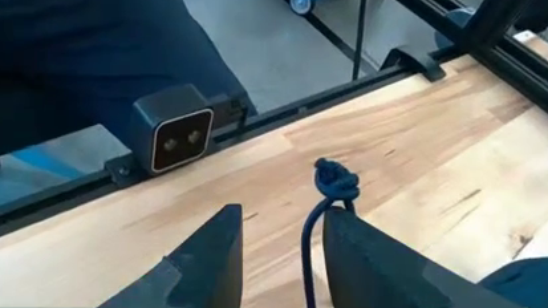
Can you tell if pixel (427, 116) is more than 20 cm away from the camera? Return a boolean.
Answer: True
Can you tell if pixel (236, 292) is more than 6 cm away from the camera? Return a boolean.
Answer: True
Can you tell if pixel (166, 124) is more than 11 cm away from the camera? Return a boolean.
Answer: True
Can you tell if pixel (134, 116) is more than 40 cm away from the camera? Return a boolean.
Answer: False
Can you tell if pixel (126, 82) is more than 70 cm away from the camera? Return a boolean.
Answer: False
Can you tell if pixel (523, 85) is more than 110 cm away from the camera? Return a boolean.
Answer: False
